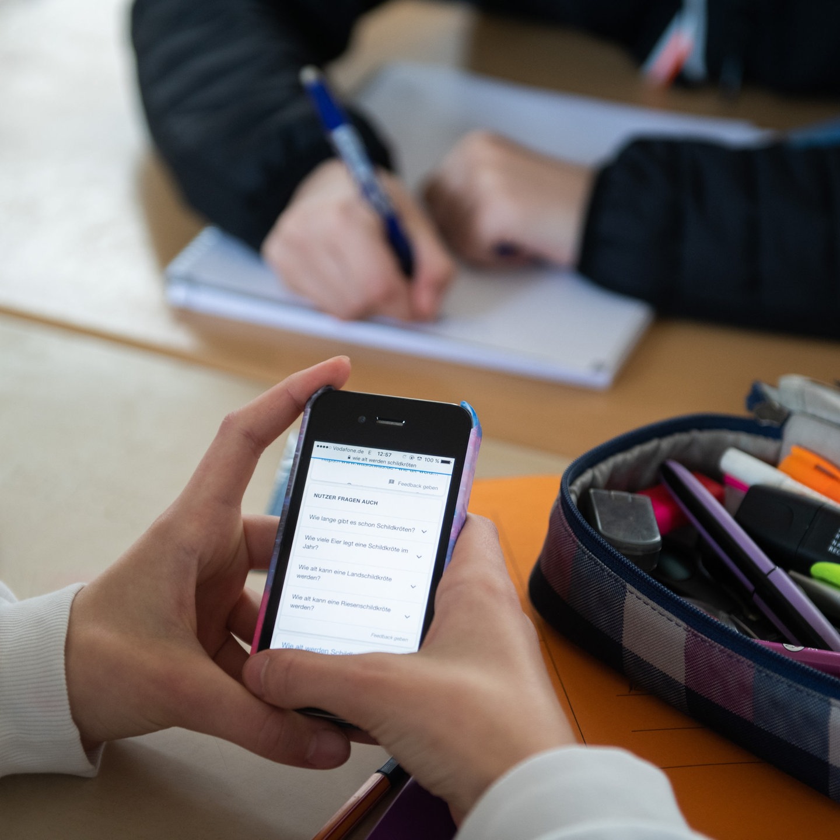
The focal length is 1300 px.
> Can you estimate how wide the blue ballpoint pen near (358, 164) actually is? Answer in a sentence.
The estimated width of the blue ballpoint pen near (358, 164) is 1.2 cm.
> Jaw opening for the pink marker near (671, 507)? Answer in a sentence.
Width-wise, the pink marker near (671, 507) comes in at 1.8 cm.
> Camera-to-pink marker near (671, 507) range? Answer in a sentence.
The depth of the pink marker near (671, 507) is 50.9 cm.
